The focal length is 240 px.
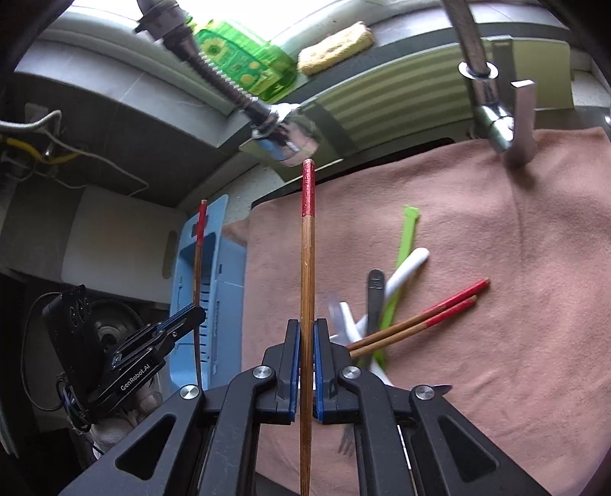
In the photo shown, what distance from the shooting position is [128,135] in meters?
0.316

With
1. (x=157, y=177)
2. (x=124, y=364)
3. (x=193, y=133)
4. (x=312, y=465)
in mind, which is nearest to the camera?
(x=124, y=364)

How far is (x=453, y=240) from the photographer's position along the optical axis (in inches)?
6.75

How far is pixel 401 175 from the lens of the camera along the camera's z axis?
21.6 centimetres

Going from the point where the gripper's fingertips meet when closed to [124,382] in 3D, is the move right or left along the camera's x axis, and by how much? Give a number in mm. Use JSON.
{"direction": "left", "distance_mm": 139}

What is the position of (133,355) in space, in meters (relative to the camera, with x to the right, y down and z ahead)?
(-0.148, 0.077, 0.150)

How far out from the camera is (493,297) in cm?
14.2

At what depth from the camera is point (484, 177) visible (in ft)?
0.527

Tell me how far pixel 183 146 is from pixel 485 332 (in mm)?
554

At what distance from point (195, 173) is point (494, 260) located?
0.575 m

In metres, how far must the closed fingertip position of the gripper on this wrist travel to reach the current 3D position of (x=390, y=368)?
0.106

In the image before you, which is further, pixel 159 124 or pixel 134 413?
pixel 159 124

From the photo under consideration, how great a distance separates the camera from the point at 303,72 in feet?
0.884

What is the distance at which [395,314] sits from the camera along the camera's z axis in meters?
0.193

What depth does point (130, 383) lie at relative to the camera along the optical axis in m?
0.125

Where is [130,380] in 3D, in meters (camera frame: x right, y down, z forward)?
(-0.135, 0.089, 0.126)

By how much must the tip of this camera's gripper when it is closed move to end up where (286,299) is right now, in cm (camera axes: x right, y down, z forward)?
(-2.5, 0.5, 15.1)

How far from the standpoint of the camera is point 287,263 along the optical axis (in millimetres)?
291

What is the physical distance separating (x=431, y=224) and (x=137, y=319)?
2.931ft

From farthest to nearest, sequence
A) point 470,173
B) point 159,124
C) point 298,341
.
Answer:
point 159,124 > point 470,173 > point 298,341

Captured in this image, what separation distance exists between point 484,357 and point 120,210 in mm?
776

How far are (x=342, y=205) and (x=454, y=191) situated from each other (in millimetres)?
125

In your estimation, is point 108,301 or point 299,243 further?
point 108,301

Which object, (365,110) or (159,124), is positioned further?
(159,124)

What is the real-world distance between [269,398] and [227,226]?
42.9 centimetres

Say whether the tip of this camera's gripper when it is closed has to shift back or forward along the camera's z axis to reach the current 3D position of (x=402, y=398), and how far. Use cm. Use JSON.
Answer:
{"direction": "back", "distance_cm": 6.5}

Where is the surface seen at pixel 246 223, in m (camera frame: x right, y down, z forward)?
(-0.110, -0.074, 0.410)
